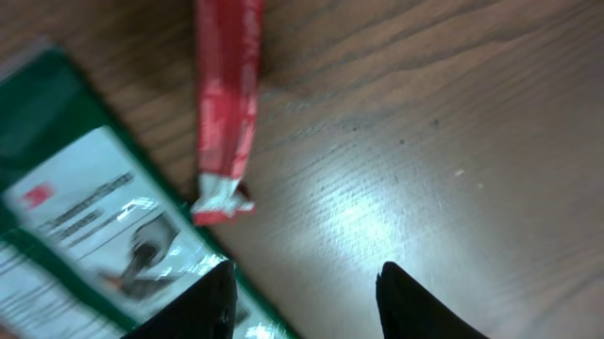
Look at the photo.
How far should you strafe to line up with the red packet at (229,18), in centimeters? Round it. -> left: 3 cm
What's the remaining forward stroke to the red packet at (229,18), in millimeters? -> 89 mm
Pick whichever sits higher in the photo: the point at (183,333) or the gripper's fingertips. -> the gripper's fingertips
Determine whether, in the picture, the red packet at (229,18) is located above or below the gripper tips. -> above
